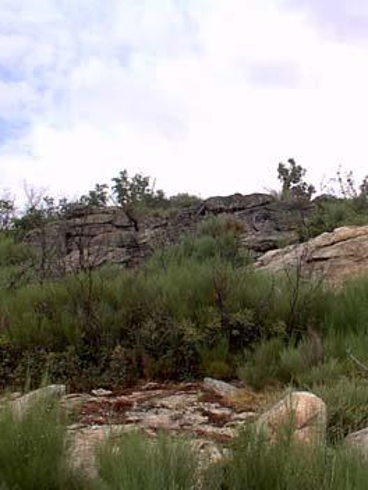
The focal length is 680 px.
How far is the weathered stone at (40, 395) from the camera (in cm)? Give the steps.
Edge pixels: (11, 410), (65, 385)
True size ≈ 35.2 cm
Size in the image = √((65 − 11)² + (410 − 385)²) = 60 px
Distance from the camera = focal length × true size / size in the image = 680 × 35.2 / 60 = 398.9 cm
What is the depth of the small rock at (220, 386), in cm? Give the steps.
Edge pixels: (202, 381), (238, 394)
True size ≈ 35.6 cm
Size in the image = √((238 − 202)² + (394 − 381)²) = 38 px
Distance from the camera = focal length × true size / size in the image = 680 × 35.6 / 38 = 637.1 cm
